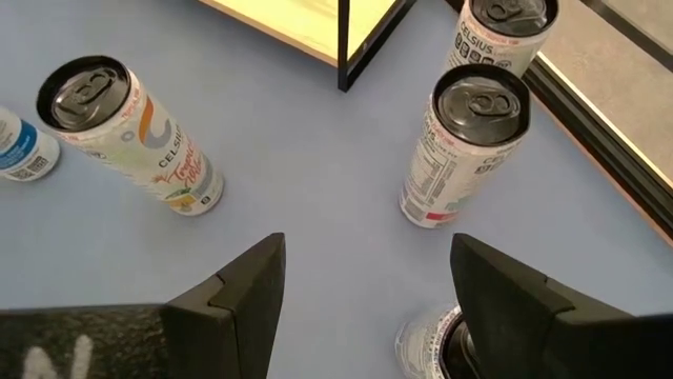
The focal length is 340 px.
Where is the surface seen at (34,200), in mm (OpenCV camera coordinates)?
(-306, 11, 340)

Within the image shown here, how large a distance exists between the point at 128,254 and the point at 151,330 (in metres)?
0.33

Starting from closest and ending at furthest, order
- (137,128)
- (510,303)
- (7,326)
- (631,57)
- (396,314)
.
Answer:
1. (7,326)
2. (510,303)
3. (137,128)
4. (396,314)
5. (631,57)

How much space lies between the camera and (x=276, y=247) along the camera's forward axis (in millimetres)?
91

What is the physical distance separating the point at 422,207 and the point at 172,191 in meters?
0.20

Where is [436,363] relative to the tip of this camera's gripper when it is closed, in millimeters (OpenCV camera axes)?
(30, 54, 33)

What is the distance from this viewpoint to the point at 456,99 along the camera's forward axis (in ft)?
0.62

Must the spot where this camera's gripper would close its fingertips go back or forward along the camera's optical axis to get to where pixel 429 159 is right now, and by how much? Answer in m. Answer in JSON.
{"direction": "forward", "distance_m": 0.101}

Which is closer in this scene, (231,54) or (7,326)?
(7,326)

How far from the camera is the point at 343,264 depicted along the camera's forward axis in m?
0.31

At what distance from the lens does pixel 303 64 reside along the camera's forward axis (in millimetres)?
394

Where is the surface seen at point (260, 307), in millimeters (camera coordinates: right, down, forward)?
(-18, 27, 78)

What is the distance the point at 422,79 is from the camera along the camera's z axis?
0.38 metres

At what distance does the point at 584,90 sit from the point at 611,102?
0.362 ft

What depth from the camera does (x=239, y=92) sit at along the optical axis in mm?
382

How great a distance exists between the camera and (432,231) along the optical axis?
1.043ft

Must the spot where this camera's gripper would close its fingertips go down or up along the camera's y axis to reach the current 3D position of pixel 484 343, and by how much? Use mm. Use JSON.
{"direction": "down", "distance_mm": 20}

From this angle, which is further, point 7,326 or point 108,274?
point 108,274

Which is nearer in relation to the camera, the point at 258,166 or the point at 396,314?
the point at 396,314

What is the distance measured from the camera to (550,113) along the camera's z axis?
36.2cm

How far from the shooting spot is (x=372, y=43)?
380 mm

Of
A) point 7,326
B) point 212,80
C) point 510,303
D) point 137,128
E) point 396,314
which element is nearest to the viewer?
point 7,326

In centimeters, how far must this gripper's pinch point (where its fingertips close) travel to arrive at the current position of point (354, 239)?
21.0

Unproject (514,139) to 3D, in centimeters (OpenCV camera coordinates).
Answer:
(9.0, -2.6, 17.6)

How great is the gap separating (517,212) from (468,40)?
177 mm

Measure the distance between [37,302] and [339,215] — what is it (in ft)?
0.92

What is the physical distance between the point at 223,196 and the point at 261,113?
0.328 feet
